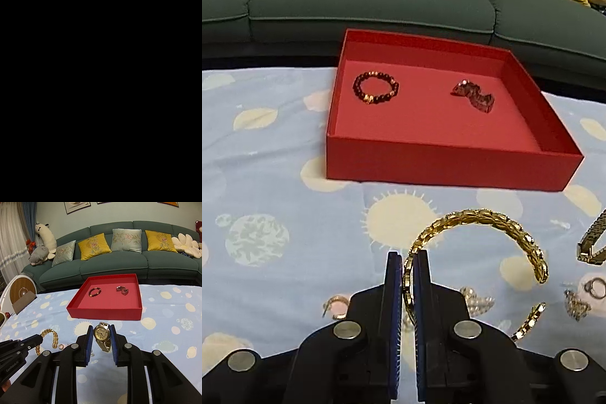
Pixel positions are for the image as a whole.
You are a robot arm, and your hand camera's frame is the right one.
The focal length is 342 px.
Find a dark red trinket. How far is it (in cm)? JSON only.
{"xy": [474, 95], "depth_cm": 42.9}
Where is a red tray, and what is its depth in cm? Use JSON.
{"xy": [448, 167], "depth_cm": 29.4}
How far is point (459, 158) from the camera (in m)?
0.288
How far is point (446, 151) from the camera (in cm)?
28.0
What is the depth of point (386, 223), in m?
0.272
